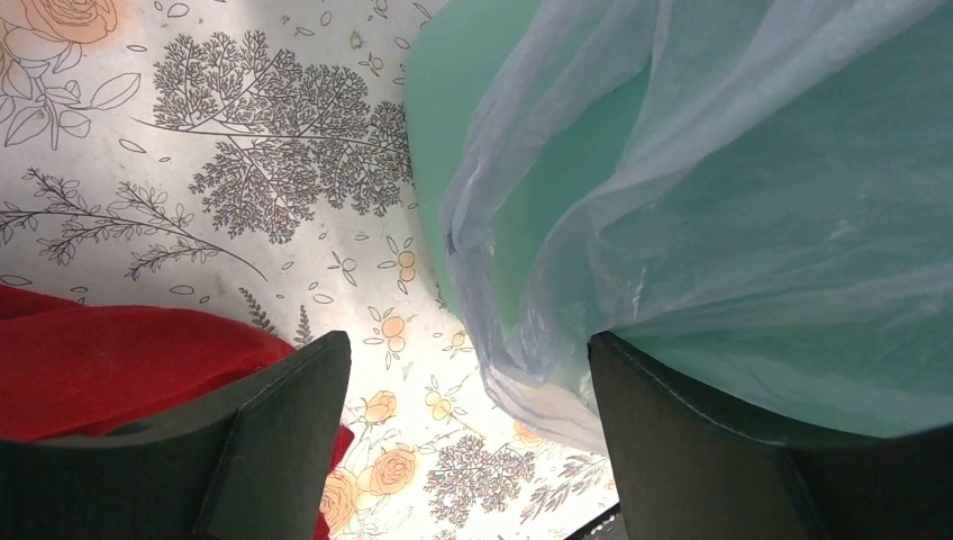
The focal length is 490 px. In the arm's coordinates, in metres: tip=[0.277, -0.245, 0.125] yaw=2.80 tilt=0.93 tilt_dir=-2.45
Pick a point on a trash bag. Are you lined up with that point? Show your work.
Trash bag: at (752, 250)
Spot straight below the gripper: (344, 291)
Offset right in the image ≈ 0.029 m
Offset up in the image ≈ 0.029 m
Image right, in the arm's axes = (cos(yaw), sin(yaw)) = (cos(2.80), sin(2.80)) = (-0.942, 0.335)
Image up, in the arm's axes = (-sin(yaw), cos(yaw)) = (-0.335, -0.942)
Move = offset right × image right + offset up × image up = 0.029 × (-0.942, 0.335) + 0.029 × (-0.335, -0.942) = (-0.037, -0.018) m
Goal = tip + move = (0.277, -0.245) + (-0.037, -0.018) = (0.240, -0.263) m
Length of the move = √((-0.037)² + (-0.018)²) = 0.041 m
Lined up (within 0.02 m)? 0.041 ≥ 0.02, so no
